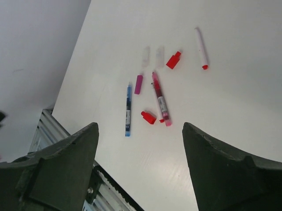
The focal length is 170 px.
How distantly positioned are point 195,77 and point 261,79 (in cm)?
9.8

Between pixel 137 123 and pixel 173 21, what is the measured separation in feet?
0.742

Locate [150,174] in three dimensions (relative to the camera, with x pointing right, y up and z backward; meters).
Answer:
(0.016, -0.134, -0.332)

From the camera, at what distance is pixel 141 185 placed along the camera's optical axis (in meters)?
0.342

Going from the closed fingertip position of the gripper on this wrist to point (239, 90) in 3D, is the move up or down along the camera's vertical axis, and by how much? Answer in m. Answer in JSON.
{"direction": "up", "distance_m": 0.039}

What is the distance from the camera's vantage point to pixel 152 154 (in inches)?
13.24

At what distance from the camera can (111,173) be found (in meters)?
0.395

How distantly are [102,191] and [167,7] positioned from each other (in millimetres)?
440

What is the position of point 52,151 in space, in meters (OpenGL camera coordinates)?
(-0.044, -0.023, -0.084)

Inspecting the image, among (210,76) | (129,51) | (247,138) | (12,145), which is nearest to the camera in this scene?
(247,138)

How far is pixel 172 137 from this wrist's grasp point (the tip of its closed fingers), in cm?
18.1

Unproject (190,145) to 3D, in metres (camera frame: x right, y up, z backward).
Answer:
(0.035, -0.029, -0.125)

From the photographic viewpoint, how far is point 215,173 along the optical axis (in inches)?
3.33

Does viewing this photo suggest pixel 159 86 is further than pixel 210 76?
Yes

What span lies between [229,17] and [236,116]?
6.55 inches

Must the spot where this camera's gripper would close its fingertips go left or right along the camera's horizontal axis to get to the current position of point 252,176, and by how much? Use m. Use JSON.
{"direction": "right", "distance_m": 0.038}

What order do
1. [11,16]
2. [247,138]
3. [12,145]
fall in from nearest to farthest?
[247,138], [11,16], [12,145]

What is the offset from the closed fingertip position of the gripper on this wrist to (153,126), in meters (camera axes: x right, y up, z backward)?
(0.023, -0.026, -0.195)

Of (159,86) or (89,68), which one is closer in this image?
(159,86)

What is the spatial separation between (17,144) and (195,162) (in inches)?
28.77

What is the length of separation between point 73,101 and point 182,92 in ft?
1.186

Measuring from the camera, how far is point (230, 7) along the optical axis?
286mm

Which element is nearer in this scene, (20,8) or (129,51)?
(129,51)

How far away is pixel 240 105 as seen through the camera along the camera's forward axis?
257 millimetres

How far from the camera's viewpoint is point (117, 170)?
1.264 feet

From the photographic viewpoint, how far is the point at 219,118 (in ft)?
0.892

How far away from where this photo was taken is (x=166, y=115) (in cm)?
32.3
